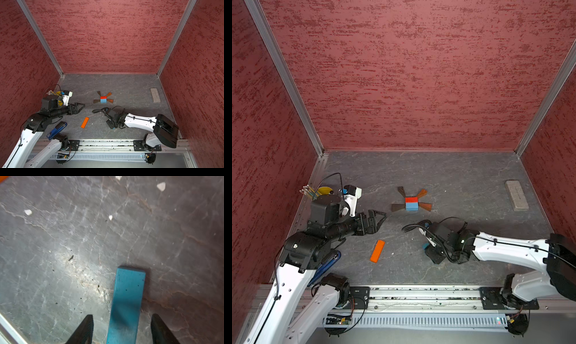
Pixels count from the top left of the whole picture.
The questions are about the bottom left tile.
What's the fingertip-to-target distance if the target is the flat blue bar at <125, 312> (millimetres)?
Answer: 24 mm.
